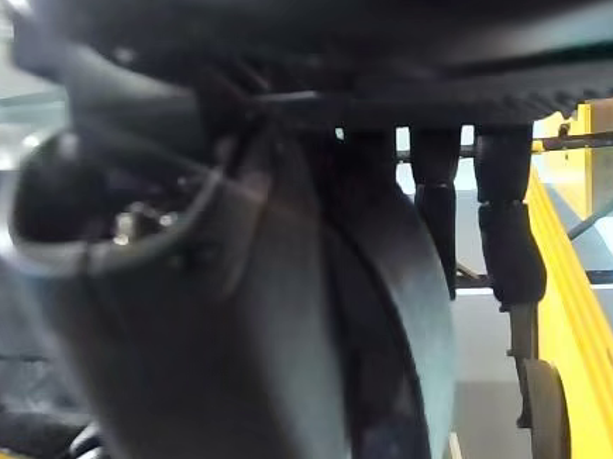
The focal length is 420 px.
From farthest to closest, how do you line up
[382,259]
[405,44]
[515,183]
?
[515,183]
[382,259]
[405,44]

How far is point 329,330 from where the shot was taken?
7.6cm

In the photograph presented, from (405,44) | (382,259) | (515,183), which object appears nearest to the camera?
(405,44)

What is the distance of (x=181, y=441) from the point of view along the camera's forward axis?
0.067 meters

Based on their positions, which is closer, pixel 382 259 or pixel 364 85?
pixel 364 85

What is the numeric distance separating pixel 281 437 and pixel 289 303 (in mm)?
21

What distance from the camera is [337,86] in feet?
0.191

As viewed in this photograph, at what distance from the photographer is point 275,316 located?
0.065 meters

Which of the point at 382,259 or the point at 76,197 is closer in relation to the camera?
the point at 76,197

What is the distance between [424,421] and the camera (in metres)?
0.094

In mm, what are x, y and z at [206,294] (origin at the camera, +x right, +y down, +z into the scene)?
(-13, 8, 58)

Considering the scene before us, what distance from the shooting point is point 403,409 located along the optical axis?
3.63 inches

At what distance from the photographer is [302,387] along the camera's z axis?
70mm

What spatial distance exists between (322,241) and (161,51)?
0.038 metres

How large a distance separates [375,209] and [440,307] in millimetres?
32

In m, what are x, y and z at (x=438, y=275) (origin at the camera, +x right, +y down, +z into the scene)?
(0.033, 0.012, 0.104)

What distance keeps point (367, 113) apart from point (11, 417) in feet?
0.603

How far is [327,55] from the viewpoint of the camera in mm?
55

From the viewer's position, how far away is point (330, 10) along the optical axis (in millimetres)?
51

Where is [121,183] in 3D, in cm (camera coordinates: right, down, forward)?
(-2.4, -0.6, 6.1)

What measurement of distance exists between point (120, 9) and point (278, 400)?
0.058 metres

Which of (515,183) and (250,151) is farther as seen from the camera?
(515,183)
